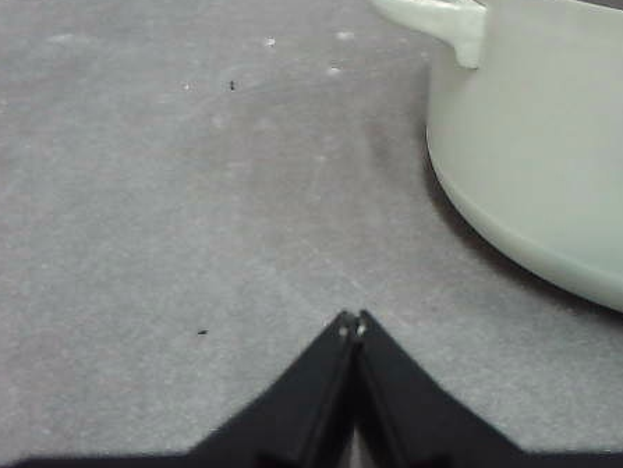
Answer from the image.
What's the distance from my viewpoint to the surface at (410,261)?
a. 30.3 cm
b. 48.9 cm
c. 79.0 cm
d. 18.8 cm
a.
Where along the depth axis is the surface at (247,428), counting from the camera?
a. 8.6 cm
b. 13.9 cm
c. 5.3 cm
a.
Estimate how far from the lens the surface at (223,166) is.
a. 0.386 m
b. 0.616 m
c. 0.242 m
a.
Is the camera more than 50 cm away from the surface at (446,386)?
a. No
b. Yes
a.
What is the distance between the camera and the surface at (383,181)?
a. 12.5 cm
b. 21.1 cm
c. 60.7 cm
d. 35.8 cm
d.
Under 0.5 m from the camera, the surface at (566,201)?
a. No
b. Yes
b.
